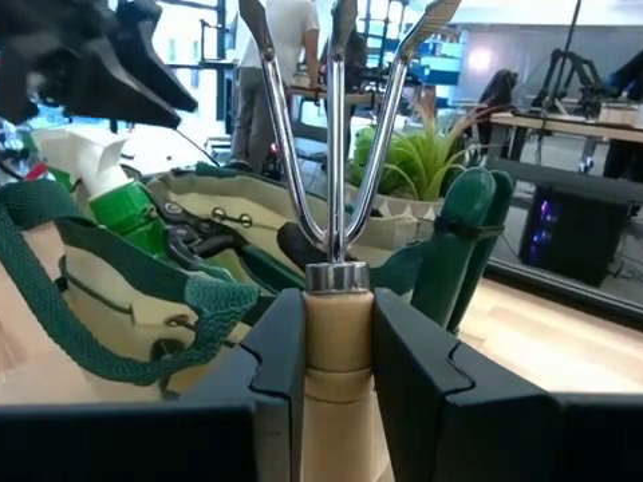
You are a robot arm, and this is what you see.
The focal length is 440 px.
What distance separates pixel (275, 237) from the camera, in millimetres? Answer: Looks like 239 millimetres.
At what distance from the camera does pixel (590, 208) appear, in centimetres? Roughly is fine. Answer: The camera is 251 centimetres from pixel (590, 208).
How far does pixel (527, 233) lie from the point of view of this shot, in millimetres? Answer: Its depth is about 2767 millimetres.
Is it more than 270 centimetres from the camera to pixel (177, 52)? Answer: Yes
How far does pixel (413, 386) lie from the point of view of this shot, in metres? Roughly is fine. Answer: The camera is 0.07 metres from pixel (413, 386).
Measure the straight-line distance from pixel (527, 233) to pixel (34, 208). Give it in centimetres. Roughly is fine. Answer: Roughly 294 centimetres in a straight line.
